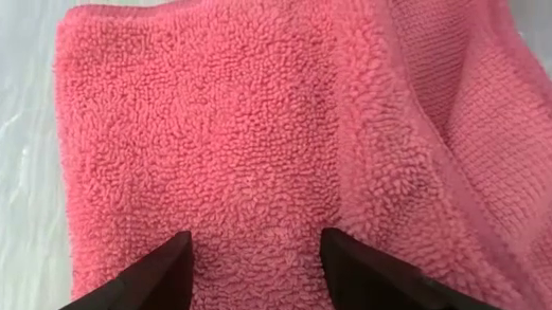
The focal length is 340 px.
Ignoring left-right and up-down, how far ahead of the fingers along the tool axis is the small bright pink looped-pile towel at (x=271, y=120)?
Roughly 22 mm.

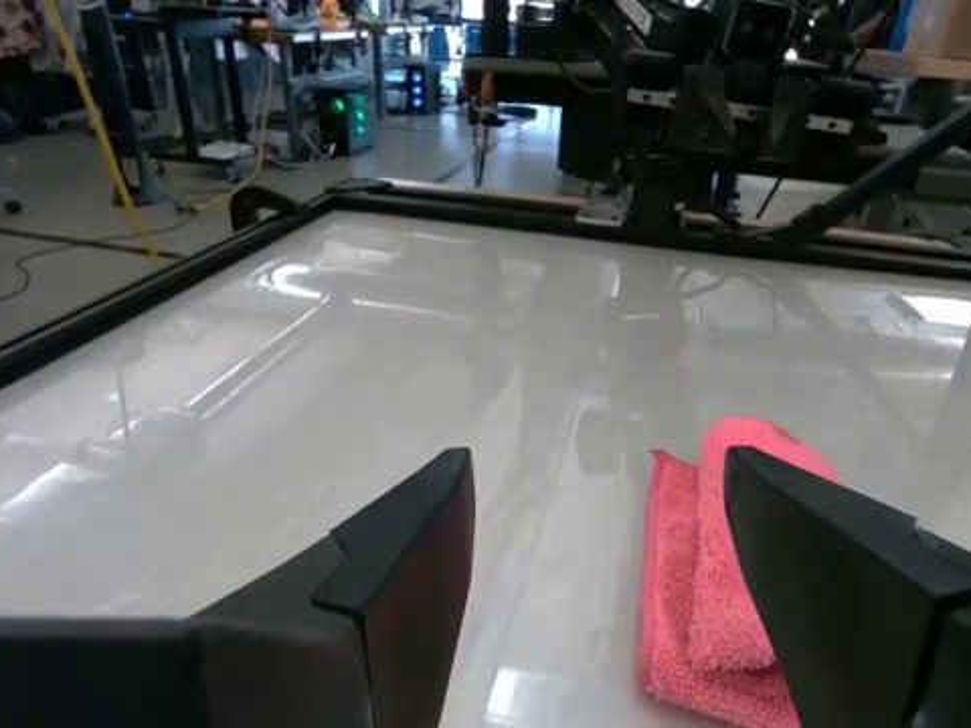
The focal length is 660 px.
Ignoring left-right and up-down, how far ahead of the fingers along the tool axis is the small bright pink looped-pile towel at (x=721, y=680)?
Roughly 87 mm.

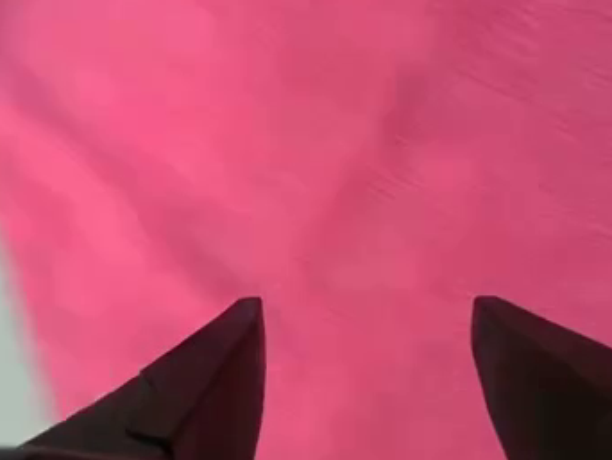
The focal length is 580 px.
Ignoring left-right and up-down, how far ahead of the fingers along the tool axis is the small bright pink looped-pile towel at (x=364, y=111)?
Roughly 82 mm.

